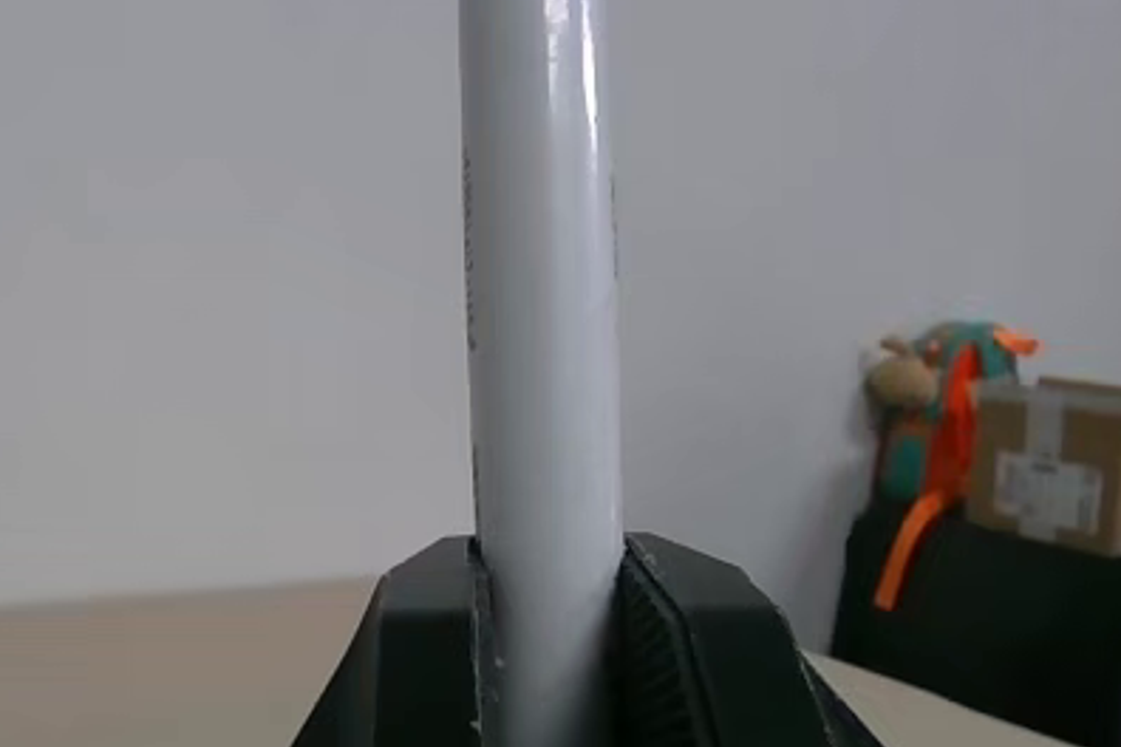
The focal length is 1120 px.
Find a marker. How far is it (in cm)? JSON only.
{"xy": [536, 35], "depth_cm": 9.2}
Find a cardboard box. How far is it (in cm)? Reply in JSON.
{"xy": [1077, 462], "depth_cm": 98.4}
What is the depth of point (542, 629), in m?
0.09
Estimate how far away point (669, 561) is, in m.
0.09
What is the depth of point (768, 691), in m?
0.07
